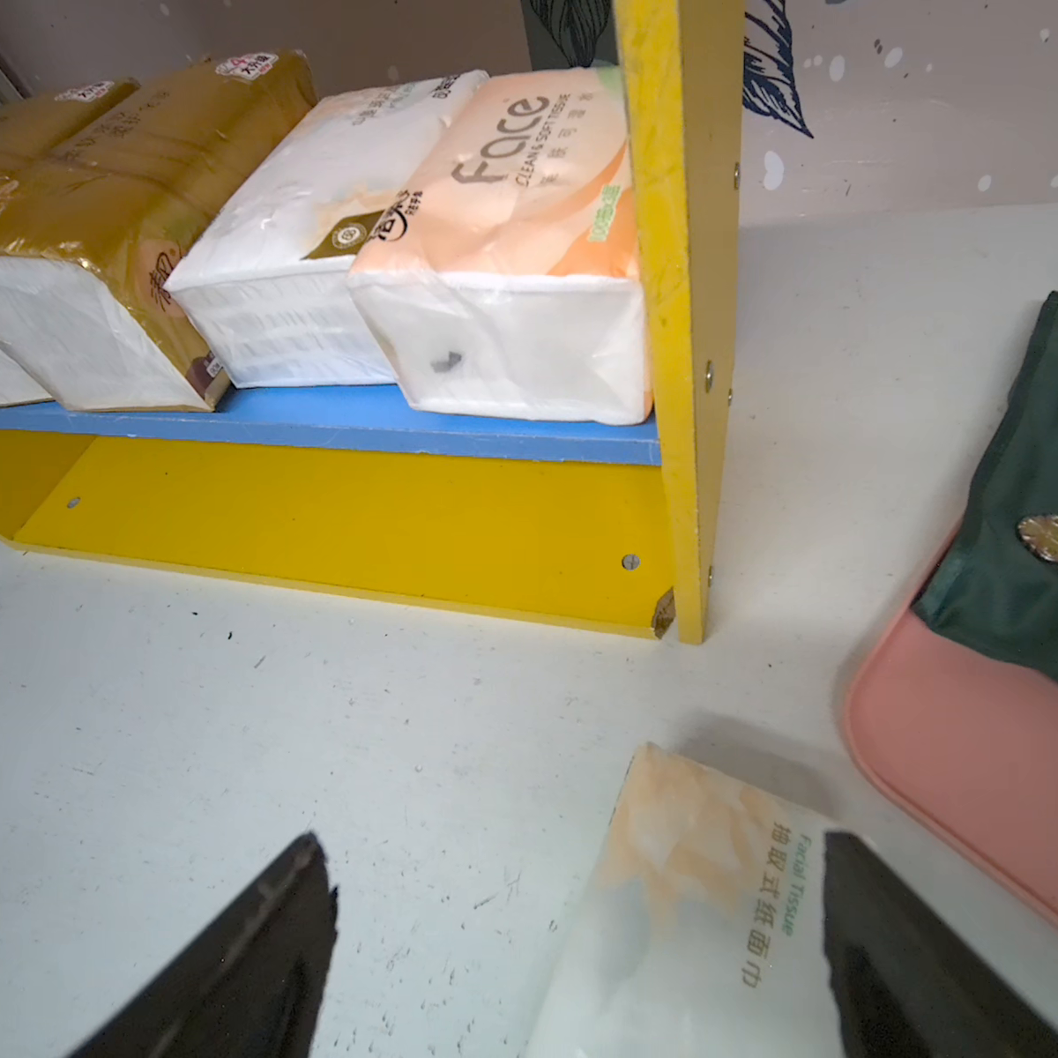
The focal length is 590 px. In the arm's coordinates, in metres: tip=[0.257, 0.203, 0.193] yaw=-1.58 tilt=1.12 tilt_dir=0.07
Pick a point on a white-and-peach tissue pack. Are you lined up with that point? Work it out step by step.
White-and-peach tissue pack: at (692, 914)
Spot straight below the gripper: (637, 937)
Gap right in the picture ≈ 0.018 m
Gap up in the picture ≈ 0.006 m
Picture right, in the arm's axes = (cos(yaw), sin(yaw)) = (cos(-1.58), sin(-1.58)) = (-0.009, -1.000)
Picture up, in the arm's axes = (-sin(yaw), cos(yaw)) = (1.000, -0.009)
Move = gap right × picture right + gap up × picture up = 0.018 × (-0.009, -1.000) + 0.006 × (1.000, -0.009) = (0.006, -0.018) m
New position = tip + move = (0.257, 0.203) + (0.006, -0.018) = (0.263, 0.185) m
Length of the move = √(0.006² + (-0.018)²) = 0.019 m
Lined up (within 0.02 m)? 0.019 < 0.02, so yes
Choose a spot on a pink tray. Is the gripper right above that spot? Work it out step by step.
Pink tray: at (957, 733)
Spot straight below the gripper: (637, 937)
Gap right in the picture ≈ 0.137 m
Gap up in the picture ≈ 0.072 m
Picture right, in the arm's axes = (cos(yaw), sin(yaw)) = (cos(-1.58), sin(-1.58)) = (-0.009, -1.000)
Picture up, in the arm's axes = (-sin(yaw), cos(yaw)) = (1.000, -0.009)
Move = gap right × picture right + gap up × picture up = 0.137 × (-0.009, -1.000) + 0.072 × (1.000, -0.009) = (0.071, -0.138) m
New position = tip + move = (0.257, 0.203) + (0.071, -0.138) = (0.328, 0.065) m
Length of the move = √(0.071² + (-0.138)²) = 0.155 m
Lined up (within 0.02 m)? 0.155 ≥ 0.02, so no
